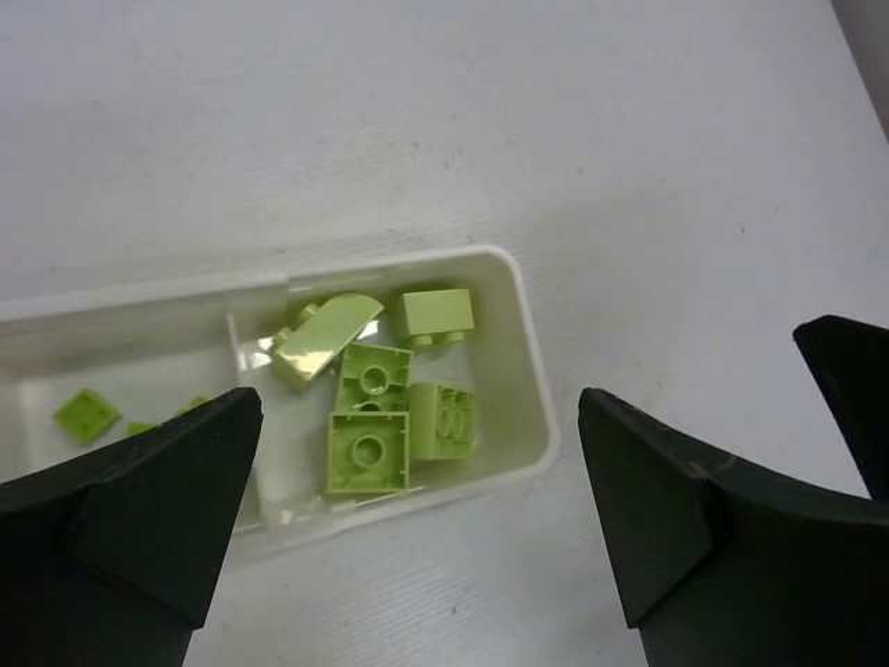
the small green lego at (x=366, y=441) width (real) (mm): 32
the glossy lime brick at (x=442, y=410) distance from viewpoint (mm): 233
